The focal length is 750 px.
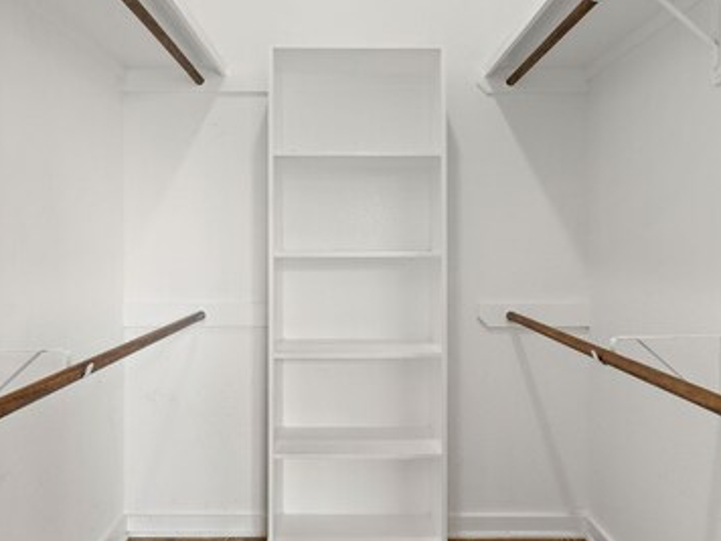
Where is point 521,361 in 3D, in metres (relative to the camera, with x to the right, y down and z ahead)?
(0.56, 0.32, 2.62)

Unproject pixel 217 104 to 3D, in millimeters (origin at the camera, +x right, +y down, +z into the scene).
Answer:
(-497, -578, 2574)

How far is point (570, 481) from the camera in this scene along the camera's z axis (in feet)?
8.64

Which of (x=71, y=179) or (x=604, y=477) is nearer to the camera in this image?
(x=71, y=179)

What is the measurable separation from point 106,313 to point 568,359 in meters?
1.56

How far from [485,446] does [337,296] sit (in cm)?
73

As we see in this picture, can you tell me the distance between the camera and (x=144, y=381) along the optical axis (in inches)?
102

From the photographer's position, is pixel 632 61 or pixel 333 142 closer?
pixel 632 61

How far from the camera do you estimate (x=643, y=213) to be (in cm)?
213

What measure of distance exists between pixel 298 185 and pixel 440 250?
58cm

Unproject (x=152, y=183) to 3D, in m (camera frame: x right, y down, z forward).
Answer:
(-0.72, -0.30, 2.57)

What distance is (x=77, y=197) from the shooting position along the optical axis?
6.93 feet

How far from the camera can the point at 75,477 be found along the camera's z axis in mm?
2119

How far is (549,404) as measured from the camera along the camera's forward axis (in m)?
2.62

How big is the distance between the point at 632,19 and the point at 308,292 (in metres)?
1.32

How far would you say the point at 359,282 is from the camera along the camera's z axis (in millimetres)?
2594

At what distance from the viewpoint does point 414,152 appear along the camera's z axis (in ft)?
7.58

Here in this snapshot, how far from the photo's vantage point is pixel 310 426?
8.52ft

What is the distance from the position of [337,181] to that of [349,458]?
939 millimetres

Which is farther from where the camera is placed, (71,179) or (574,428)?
(574,428)

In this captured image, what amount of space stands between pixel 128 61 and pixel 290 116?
1.85ft
